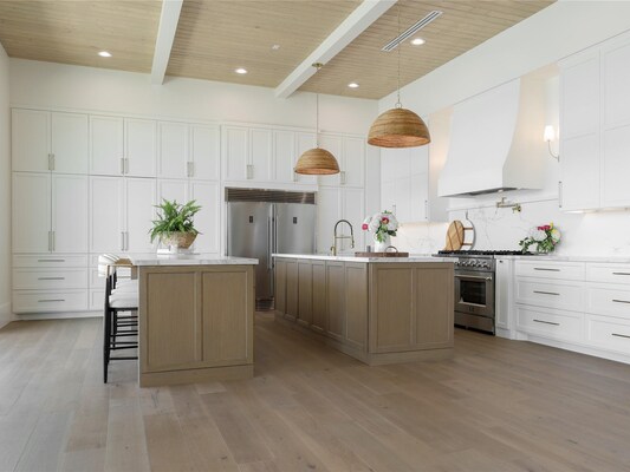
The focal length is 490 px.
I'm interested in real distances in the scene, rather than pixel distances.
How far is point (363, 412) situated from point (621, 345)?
2406 mm

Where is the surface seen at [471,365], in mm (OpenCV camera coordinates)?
(1201, 998, 3798)

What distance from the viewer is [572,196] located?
177 inches

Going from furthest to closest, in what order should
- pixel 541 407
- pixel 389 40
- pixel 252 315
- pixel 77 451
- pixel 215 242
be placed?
pixel 215 242 > pixel 389 40 > pixel 252 315 > pixel 541 407 > pixel 77 451

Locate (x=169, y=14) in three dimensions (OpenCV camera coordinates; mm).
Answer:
(-1327, -2021, 4420)

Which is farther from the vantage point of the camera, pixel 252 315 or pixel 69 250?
pixel 69 250

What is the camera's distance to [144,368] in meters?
3.14

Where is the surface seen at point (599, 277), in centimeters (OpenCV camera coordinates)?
(232, 34, 404)

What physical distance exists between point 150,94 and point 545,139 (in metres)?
4.84

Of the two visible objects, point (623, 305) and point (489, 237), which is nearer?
point (623, 305)

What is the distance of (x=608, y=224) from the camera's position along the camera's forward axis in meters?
4.51

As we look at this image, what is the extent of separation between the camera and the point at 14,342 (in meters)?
4.48

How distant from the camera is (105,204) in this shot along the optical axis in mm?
6148

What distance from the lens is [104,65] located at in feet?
20.0

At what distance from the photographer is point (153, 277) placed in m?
3.14

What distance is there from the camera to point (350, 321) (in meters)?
4.04

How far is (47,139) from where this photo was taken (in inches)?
233

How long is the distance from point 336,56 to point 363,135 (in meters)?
1.89

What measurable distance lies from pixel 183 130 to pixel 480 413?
208 inches

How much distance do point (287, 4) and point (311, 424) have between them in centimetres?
374

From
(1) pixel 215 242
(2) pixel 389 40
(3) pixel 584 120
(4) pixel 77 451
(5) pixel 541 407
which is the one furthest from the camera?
(1) pixel 215 242

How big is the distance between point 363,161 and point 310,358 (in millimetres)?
4297

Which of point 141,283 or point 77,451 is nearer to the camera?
point 77,451
